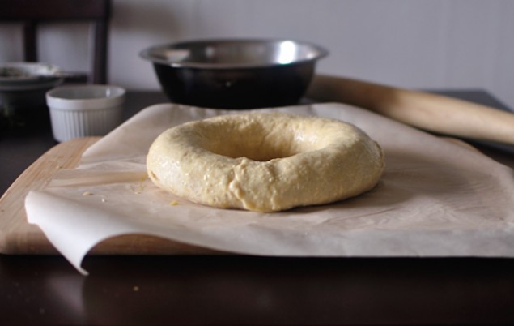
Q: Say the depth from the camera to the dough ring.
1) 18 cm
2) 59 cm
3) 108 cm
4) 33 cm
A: 3)
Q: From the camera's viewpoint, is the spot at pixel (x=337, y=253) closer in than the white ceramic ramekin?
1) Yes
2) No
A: 1)
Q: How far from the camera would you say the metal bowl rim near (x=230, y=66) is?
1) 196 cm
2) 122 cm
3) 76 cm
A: 2)
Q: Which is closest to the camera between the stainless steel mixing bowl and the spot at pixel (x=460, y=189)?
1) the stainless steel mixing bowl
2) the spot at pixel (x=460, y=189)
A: 2)
